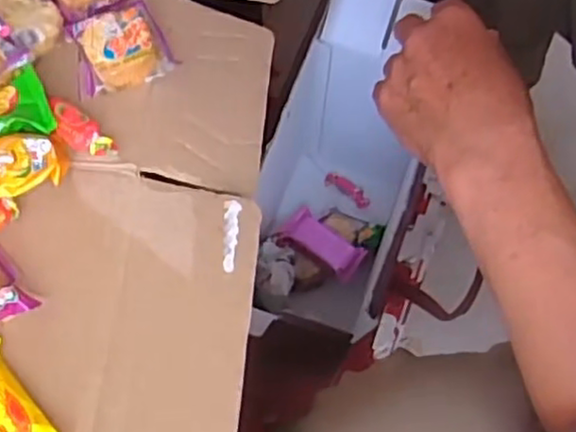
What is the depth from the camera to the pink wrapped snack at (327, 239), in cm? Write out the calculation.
Opposite edges: (286, 220), (355, 271)
Physical size parallel to the image plane ≈ 8.9 cm
Apparent size = √((355 - 286)² + (271 - 220)²) = 86 px
Focal length ≈ 680 px
Distance from the camera = focal length · physical size / apparent size = 680 · 8.9 / 86 = 70.4 cm
